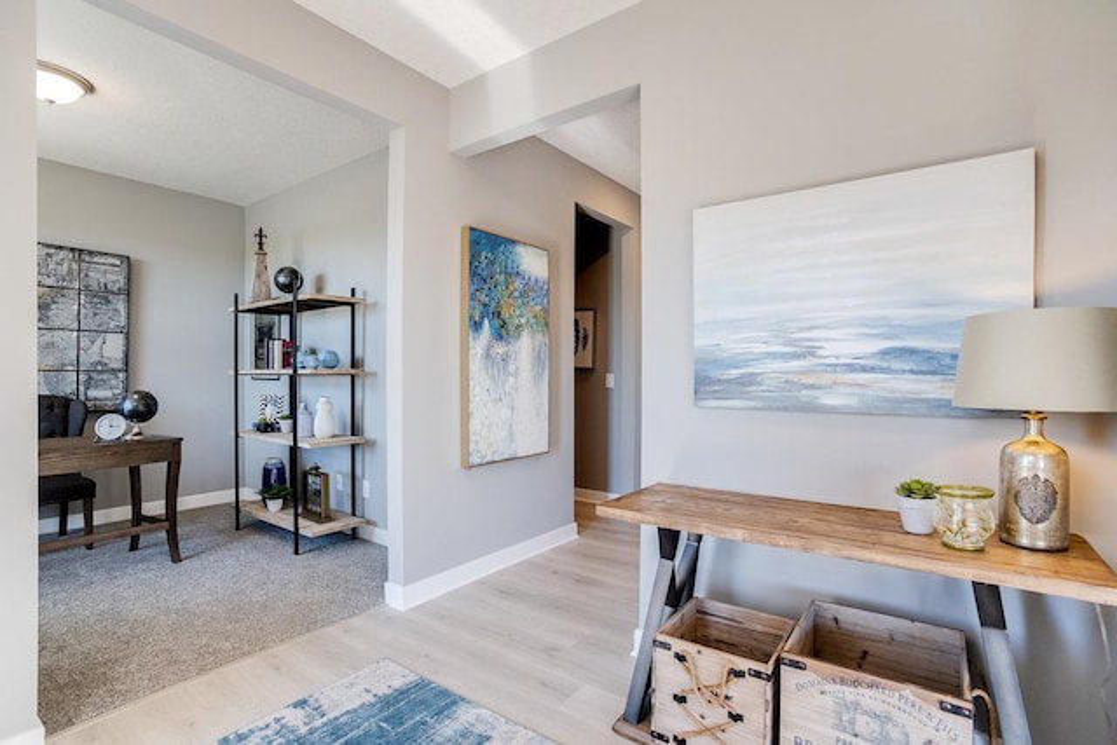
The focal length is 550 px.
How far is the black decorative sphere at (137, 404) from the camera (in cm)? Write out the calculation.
Endpoints: (120, 406), (159, 406)
Real size ≈ 22.6 cm
Apparent size = 159 - 120 = 39 px
Depth = focal length × real size / apparent size = 550 × 22.6 / 39 = 318.7 cm
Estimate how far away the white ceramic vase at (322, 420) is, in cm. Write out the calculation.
Endpoints: (324, 396), (324, 438)
Real size ≈ 26.9 cm
Apparent size = 438 - 396 = 42 px
Depth = focal length × real size / apparent size = 550 × 26.9 / 42 = 352.3 cm
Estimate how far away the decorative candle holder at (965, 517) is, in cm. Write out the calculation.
Endpoints: (965, 484), (965, 551)
Real size ≈ 15.6 cm
Apparent size = 551 - 484 = 67 px
Depth = focal length × real size / apparent size = 550 × 15.6 / 67 = 128.1 cm
